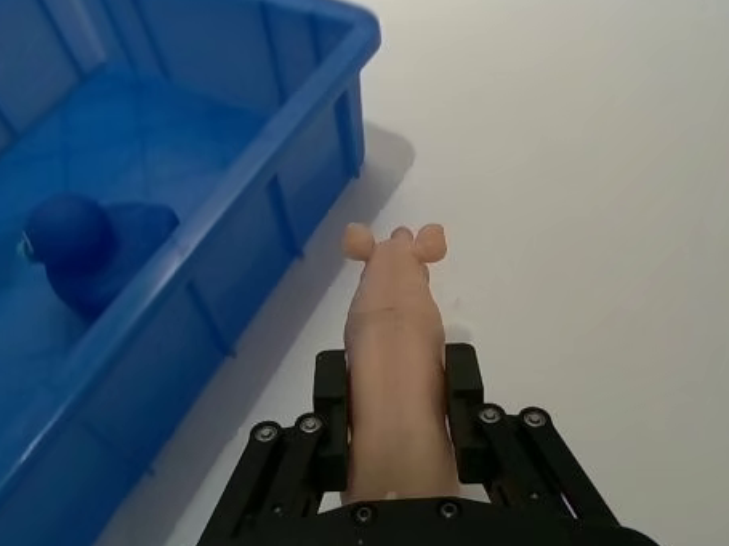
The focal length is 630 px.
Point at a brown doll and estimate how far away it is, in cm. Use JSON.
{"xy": [402, 458], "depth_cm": 14.5}
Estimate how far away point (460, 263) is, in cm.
25.2
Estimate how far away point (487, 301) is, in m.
0.24
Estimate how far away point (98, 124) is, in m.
0.31
